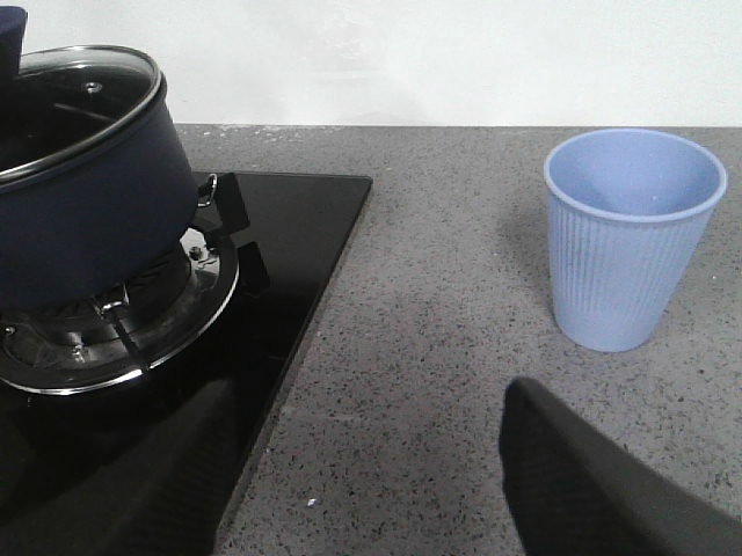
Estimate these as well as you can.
1. left/right distance from the fingertips to the pot at 99,191
Answer in a sentence.
It's 0.140 meters to the left.
2. Along the gripper's forward direction, how far do the fingertips have left to the pale blue ribbed cup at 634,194? Tell me briefly.
0.215 meters in the pointing direction.
3. How far in the gripper's pointing direction does the pot at 99,191 lie beyond the fingertips? Tell me briefly.
Around 0.186 meters forward.
